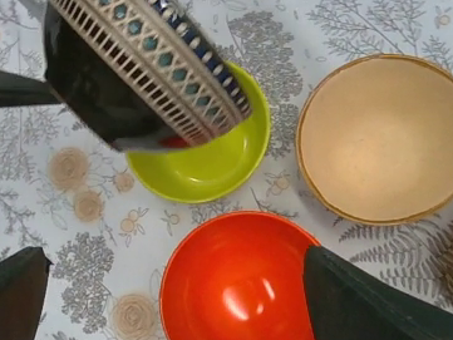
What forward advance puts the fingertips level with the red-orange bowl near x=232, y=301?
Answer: 8.7 cm.
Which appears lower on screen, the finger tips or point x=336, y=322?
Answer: Point x=336, y=322.
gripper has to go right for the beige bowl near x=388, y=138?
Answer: Yes.
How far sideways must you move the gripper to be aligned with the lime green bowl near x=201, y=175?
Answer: 1.9 cm right.
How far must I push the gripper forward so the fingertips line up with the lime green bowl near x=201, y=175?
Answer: 19.0 cm.
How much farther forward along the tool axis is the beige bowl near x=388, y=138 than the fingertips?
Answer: 18.5 cm.
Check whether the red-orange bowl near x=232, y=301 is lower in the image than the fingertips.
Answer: Yes.
